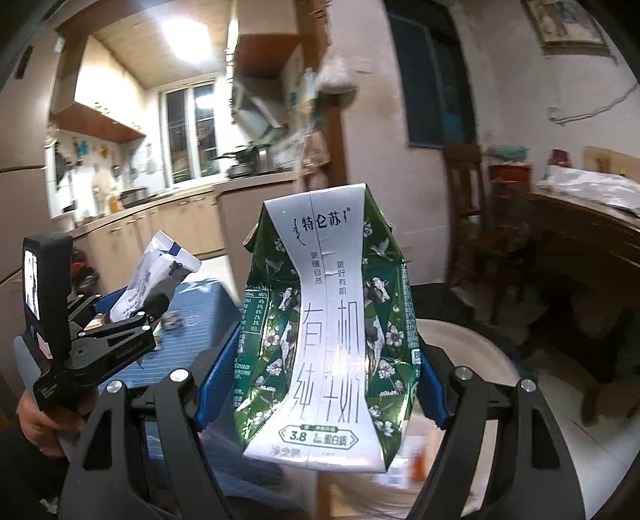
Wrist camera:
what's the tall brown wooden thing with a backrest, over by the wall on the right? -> chair
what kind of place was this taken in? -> a home kitchen and dining area
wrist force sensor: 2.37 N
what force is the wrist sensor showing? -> the wrist sensor is showing 2.37 N.
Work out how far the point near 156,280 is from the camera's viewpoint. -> about 19.6 cm
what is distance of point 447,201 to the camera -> about 127.1 cm
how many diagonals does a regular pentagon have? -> a regular pentagon has five diagonals.
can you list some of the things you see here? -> green and white package, gripper, cabinets, window, wooden chair, table, stove pot
